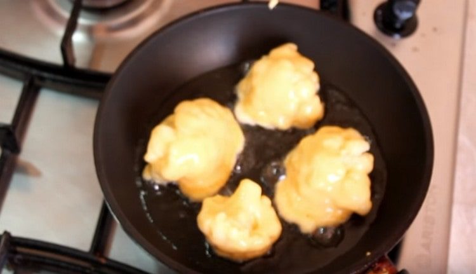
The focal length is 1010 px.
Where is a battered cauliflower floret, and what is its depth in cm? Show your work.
Location: (326, 179)
Edges: (293, 222), (359, 133)
Size in pixels = √((359 − 293)² + (222 − 133)²) = 111 px
True size ≈ 7.6 cm
Distance from the camera = focal length × true size / size in pixels = 1010 × 7.6 / 111 = 69.2 cm
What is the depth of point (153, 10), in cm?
80.8
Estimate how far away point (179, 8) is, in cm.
81.2
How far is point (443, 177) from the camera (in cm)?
72.6
